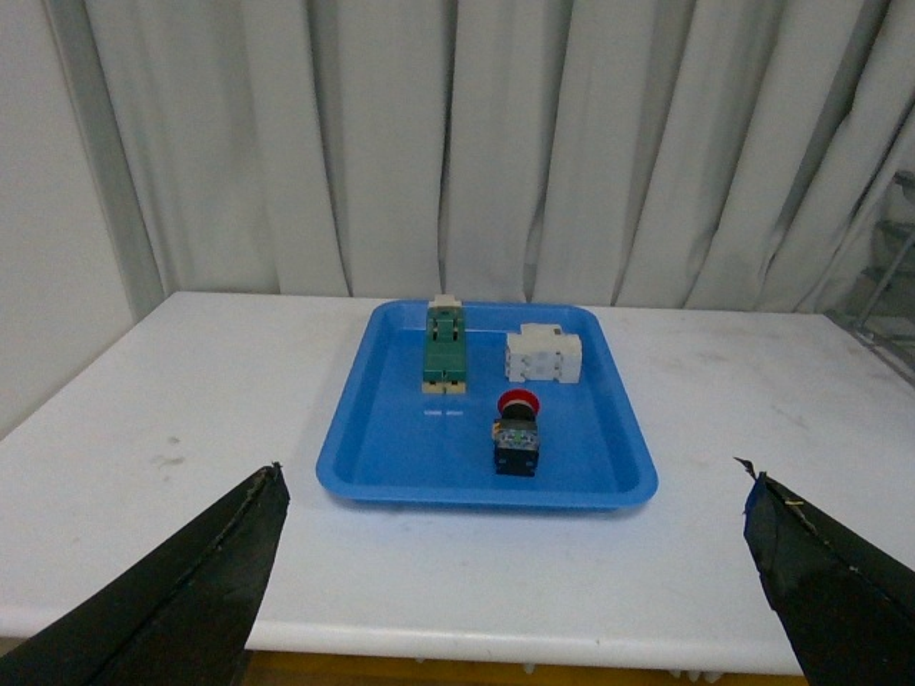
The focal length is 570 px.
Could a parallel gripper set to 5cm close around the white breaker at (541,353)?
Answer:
no
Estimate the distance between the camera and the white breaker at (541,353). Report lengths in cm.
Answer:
58
